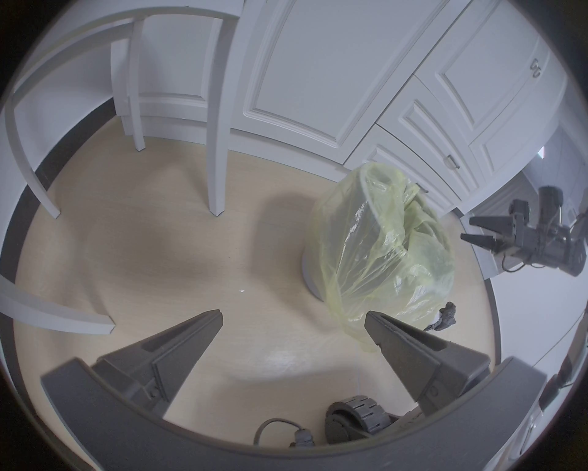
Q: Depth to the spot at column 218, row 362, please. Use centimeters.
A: 21.3 centimeters
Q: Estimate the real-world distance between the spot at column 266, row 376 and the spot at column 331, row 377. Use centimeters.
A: 14.0 centimeters
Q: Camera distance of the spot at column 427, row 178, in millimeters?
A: 524 millimeters
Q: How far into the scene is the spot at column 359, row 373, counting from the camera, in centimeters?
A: 28.3 centimeters
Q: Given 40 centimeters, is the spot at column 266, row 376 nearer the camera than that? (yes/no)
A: yes
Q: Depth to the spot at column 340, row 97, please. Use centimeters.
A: 31.9 centimeters
